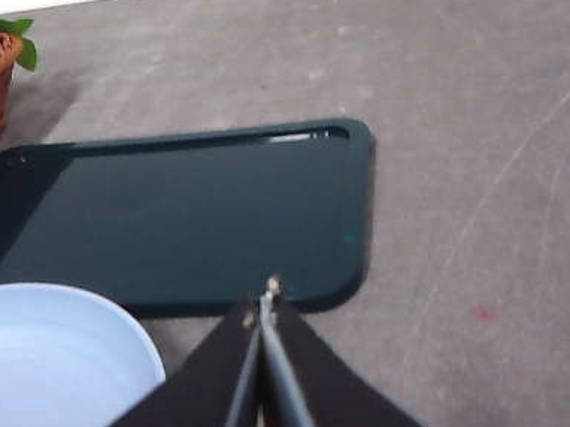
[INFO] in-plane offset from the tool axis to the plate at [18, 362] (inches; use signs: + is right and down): -4.4, 4.5
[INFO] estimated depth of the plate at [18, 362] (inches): 12.1
